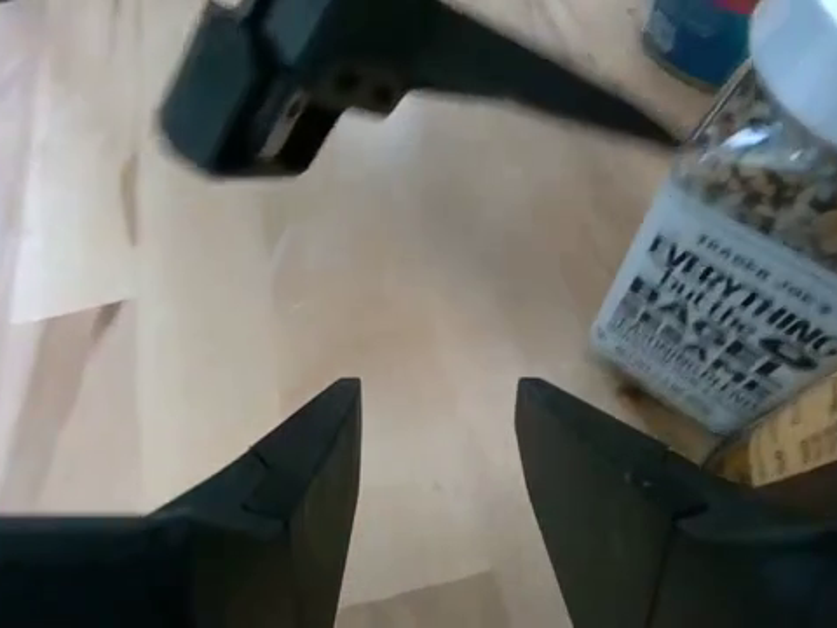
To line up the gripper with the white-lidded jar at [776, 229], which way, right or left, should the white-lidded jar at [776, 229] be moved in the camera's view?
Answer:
Left
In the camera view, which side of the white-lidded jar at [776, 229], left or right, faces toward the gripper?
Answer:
Left
